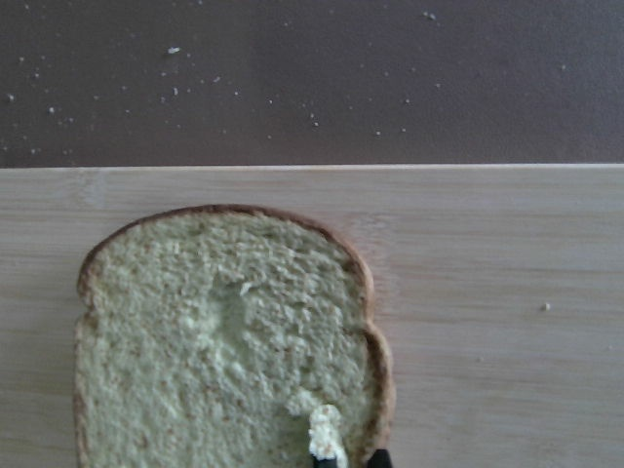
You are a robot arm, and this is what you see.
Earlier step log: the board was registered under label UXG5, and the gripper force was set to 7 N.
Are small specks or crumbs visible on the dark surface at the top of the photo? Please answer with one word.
Yes
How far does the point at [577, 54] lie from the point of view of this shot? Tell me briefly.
Around 6.6 inches.
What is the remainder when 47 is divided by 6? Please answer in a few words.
The remainder is five.
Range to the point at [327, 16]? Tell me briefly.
It's about 7.1 inches away.
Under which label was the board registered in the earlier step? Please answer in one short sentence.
The board was registered under label UXG5.
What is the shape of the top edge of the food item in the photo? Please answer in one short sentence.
The top edge is rounded into a gentle arch.
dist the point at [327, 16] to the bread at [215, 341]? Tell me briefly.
They're about 5.2 inches apart.
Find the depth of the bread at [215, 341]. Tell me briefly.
Looks like 6.1 inches.
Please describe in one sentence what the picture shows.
The picture shows a slice of bread on a light wooden board, with a pale, lumpy substance near its lower edge and a dark, crumb-speckled surface behind the board.
